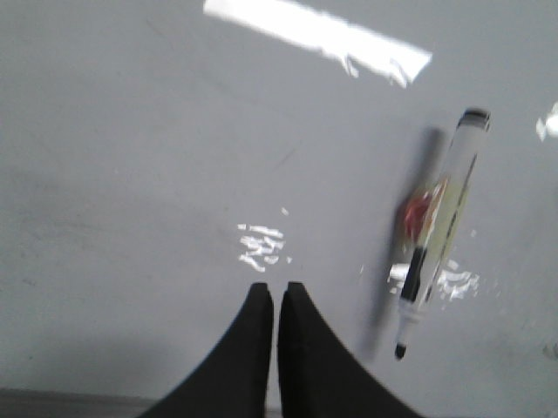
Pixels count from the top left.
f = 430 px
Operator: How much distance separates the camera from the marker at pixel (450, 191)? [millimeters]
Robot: 238 mm
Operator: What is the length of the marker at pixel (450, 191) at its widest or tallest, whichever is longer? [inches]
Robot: 5.7 in
